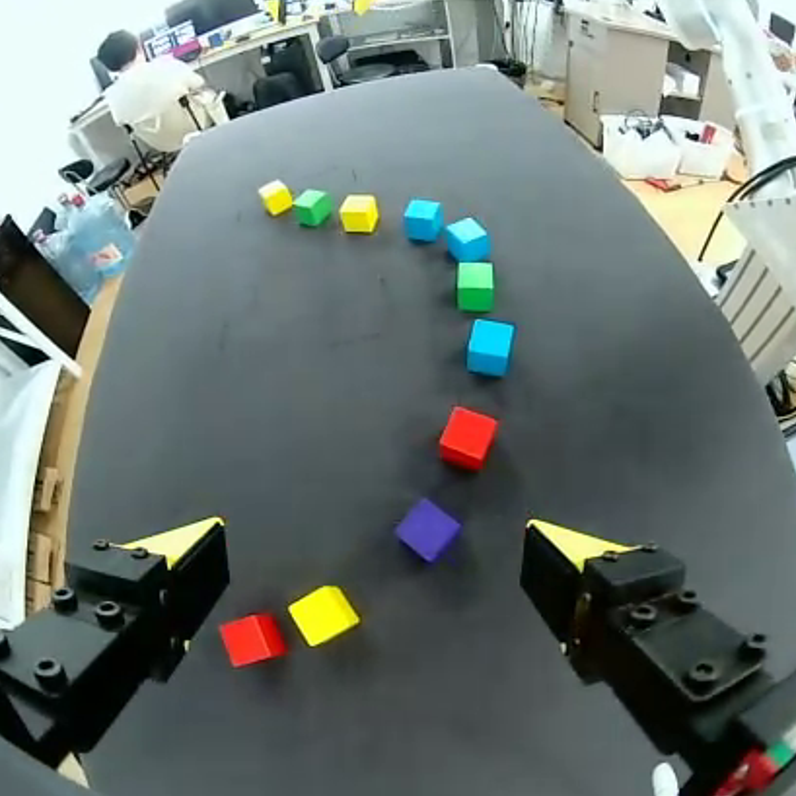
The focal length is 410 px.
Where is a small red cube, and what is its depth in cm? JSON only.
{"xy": [468, 434], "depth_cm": 26.3}
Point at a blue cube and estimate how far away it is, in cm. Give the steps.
Pixel: (491, 343)
Edges: (484, 375), (494, 321)
Apparent size = √((494 - 484)² + (375 - 321)²) = 55 px
Actual size ≈ 4.2 cm
Depth = focal length · actual size / apparent size = 410 · 4.2 / 55 = 31.3 cm
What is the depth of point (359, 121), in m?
0.595
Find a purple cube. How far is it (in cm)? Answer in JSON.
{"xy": [429, 528], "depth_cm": 23.6}
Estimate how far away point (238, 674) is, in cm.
22.5
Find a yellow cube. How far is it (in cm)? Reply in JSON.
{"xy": [322, 612], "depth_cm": 22.0}
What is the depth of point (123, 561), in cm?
6.7
